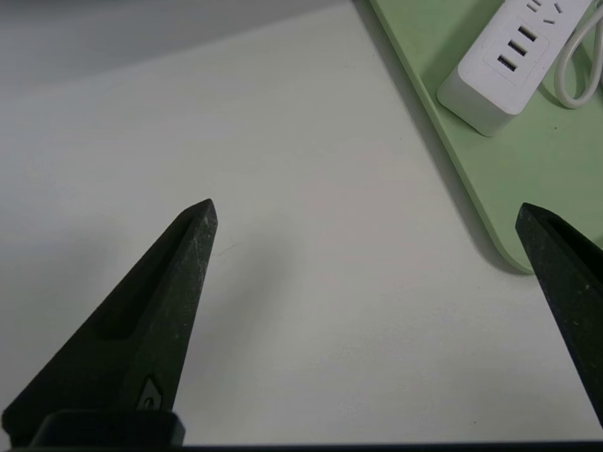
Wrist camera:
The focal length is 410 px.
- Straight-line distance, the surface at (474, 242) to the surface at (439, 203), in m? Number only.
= 0.033
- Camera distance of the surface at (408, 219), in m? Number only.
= 0.246
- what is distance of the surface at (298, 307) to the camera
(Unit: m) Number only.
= 0.231
